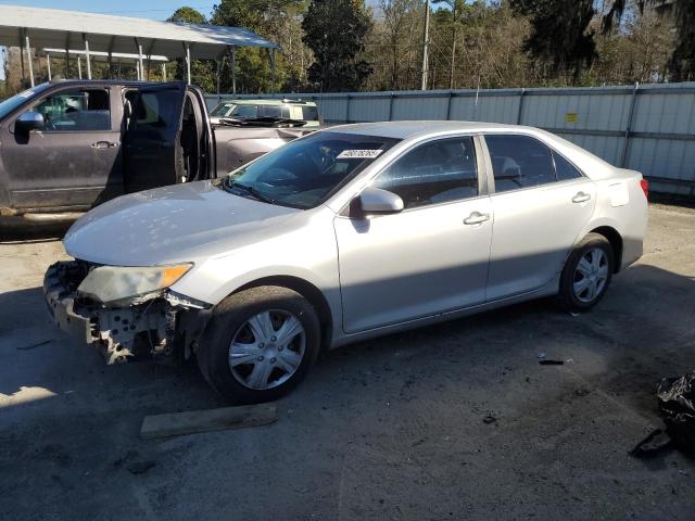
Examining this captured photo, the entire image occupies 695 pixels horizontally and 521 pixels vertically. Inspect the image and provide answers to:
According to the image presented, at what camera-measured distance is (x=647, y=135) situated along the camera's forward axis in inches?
490

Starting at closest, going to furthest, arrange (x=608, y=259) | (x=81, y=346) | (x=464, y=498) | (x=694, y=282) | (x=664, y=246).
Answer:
(x=464, y=498)
(x=81, y=346)
(x=608, y=259)
(x=694, y=282)
(x=664, y=246)

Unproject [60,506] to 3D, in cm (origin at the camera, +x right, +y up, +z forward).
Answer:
(-125, -107, 258)

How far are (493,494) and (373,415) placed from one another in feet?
2.83

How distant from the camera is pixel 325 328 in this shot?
3625 millimetres

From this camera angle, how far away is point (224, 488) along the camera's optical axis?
271 cm

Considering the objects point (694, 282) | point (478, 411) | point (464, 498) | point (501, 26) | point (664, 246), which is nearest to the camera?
point (464, 498)

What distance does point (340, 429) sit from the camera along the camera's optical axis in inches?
127

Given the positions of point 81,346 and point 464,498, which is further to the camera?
point 81,346

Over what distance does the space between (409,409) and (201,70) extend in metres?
41.6

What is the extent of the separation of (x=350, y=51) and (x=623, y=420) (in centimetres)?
3459

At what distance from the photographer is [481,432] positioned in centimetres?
323

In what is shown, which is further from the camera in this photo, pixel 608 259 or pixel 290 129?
pixel 290 129

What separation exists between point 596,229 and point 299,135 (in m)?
4.26

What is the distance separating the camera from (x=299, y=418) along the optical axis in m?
3.32

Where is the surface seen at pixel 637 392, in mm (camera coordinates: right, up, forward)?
(1820, -827, 3697)

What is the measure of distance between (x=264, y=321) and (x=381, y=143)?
1508mm

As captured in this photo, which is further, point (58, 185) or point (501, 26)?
point (501, 26)

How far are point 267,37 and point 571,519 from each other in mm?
44783

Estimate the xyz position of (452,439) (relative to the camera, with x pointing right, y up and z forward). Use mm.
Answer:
(561, -956, 3158)

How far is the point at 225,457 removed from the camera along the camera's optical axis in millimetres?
2955

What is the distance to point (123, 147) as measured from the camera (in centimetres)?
689

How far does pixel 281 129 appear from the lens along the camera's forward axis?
791 cm
